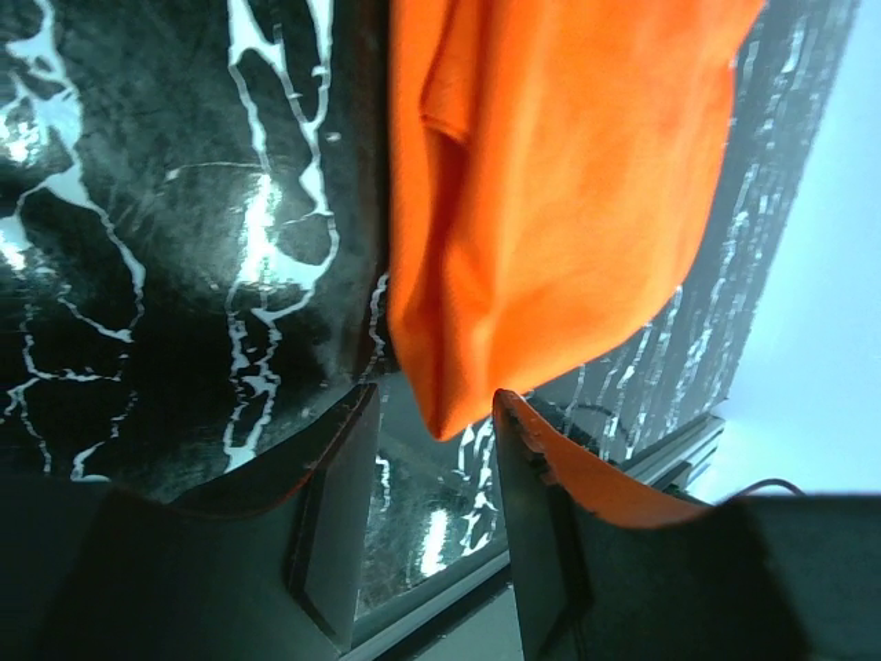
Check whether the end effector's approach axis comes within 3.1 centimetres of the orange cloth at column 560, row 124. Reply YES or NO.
NO
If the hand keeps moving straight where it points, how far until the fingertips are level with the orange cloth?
approx. 6.3 centimetres
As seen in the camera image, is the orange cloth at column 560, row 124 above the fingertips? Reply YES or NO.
YES
